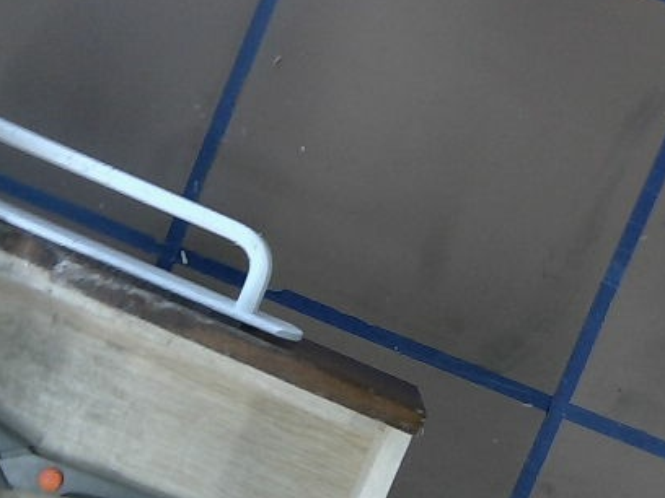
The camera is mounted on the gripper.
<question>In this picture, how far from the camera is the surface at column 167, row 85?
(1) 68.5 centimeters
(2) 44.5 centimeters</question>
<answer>2</answer>
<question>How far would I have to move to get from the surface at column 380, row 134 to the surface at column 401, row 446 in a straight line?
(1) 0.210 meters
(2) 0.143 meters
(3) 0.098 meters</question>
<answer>1</answer>
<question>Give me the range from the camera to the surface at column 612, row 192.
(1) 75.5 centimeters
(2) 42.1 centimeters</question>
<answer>2</answer>
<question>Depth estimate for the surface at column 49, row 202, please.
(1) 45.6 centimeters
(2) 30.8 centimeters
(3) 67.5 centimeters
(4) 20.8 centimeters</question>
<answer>1</answer>
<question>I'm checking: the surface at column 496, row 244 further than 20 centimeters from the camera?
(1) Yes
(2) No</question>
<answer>1</answer>
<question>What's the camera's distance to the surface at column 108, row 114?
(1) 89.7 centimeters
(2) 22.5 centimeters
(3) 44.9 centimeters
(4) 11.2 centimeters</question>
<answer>3</answer>
